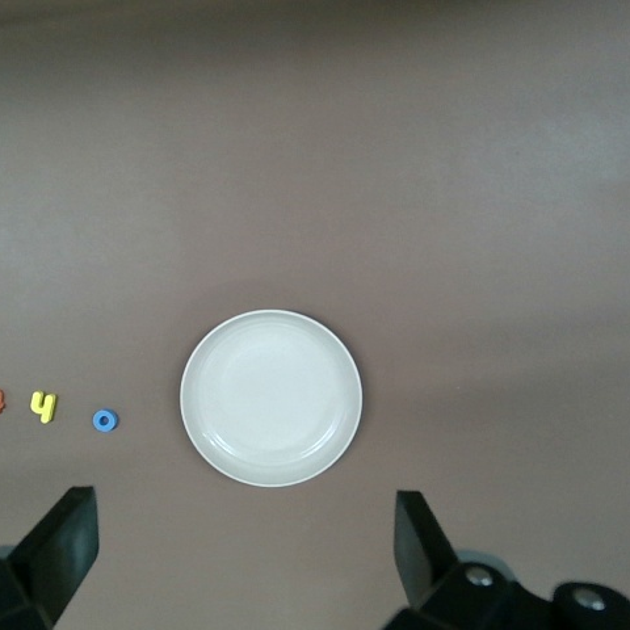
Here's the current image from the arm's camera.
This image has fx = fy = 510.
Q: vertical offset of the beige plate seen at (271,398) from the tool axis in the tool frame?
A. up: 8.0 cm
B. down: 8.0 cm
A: B. down: 8.0 cm
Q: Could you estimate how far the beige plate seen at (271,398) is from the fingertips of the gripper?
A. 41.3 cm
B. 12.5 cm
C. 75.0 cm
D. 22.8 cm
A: A. 41.3 cm
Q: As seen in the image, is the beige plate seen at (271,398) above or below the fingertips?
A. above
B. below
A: A. above
